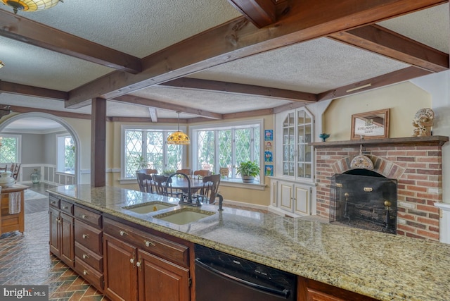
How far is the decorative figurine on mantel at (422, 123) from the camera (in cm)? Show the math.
Endpoints: (423, 108), (423, 136)
Actual size ~ 31.0 cm
Apparent size = 136 - 108 = 28 px
Focal length ~ 240 px
Depth = focal length * actual size / apparent size = 240 * 31.0 / 28 = 265.7 cm
